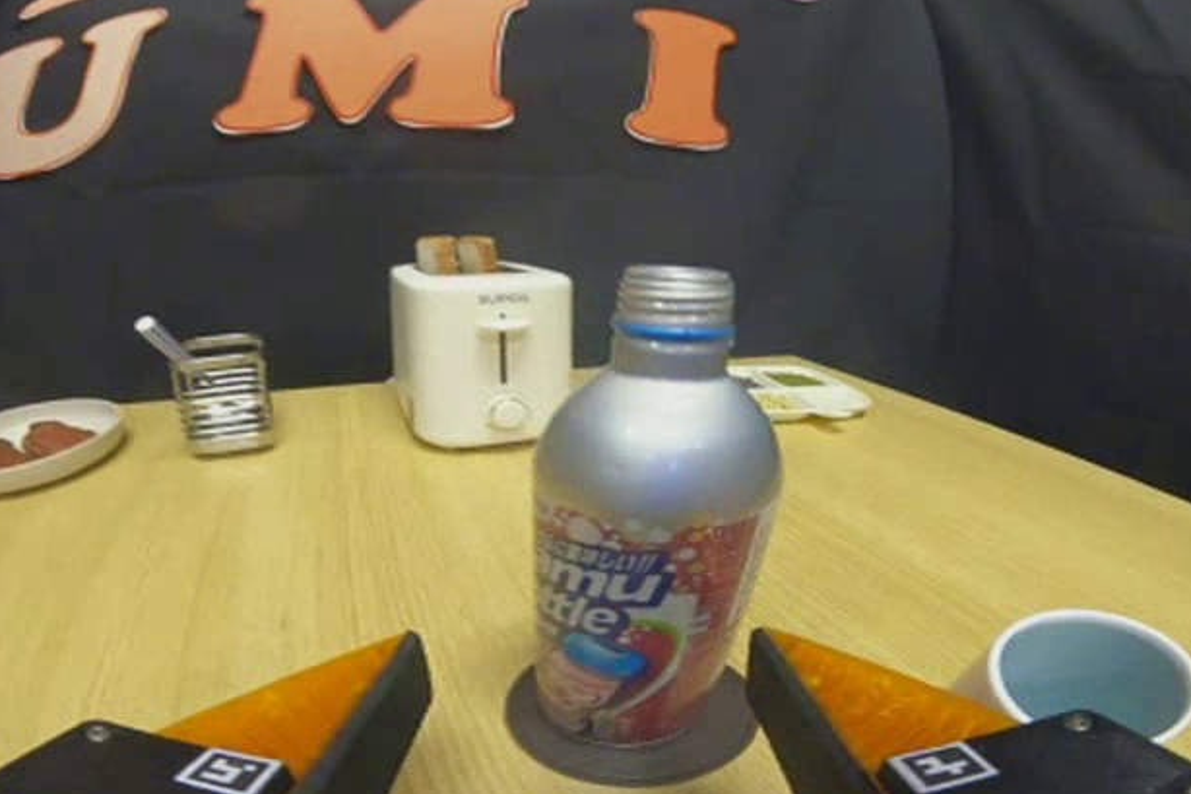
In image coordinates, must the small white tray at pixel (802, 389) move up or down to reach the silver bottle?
Down.
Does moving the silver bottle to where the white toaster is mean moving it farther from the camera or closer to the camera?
Farther.
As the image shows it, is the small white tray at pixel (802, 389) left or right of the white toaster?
Right.
